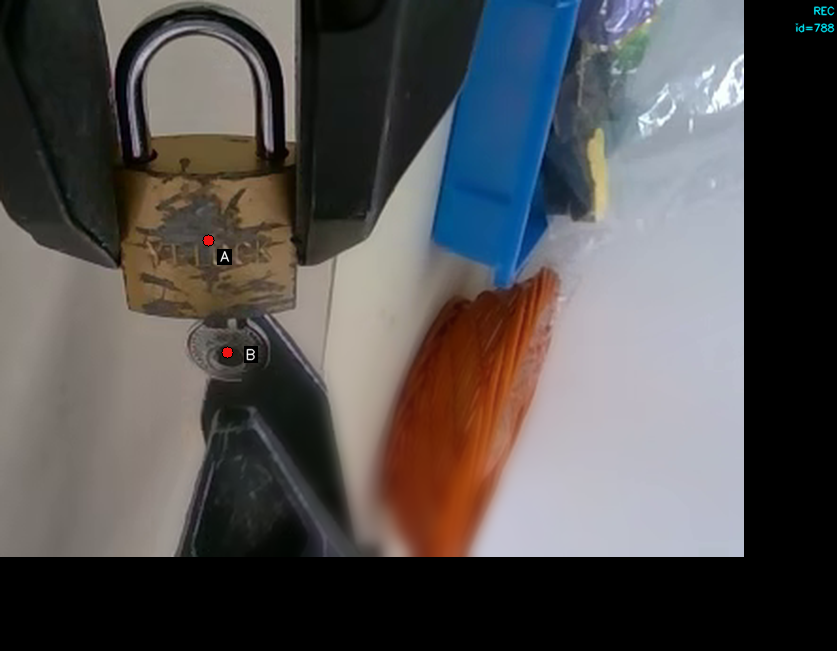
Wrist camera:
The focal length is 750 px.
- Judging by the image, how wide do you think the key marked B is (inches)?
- Somewhere near 0.4 inches.
